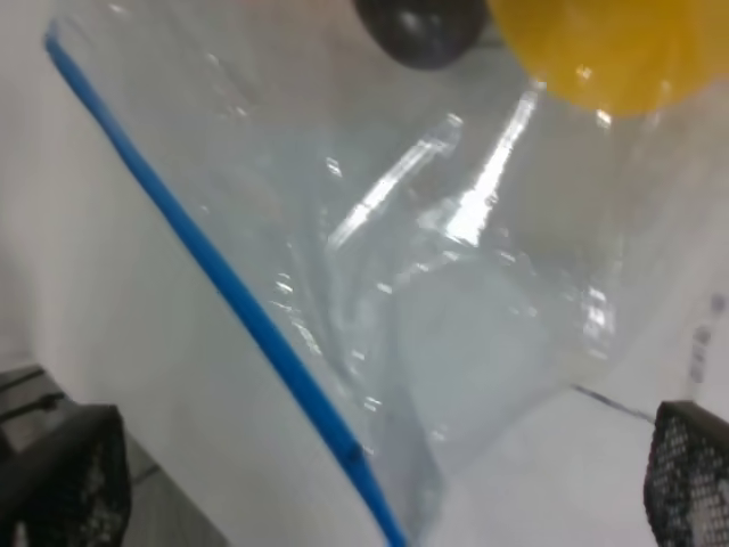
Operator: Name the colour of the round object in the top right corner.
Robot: It is yellow, with a slightly orange tint.
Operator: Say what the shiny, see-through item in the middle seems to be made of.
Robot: It seems to be made of thin, clear plastic.
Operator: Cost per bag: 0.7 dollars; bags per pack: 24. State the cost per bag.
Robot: The cost per bag is 0.7 dollars.
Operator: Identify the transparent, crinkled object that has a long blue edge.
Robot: It looks like a clear plastic zip bag.
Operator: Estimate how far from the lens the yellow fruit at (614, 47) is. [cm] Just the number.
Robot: 20.4
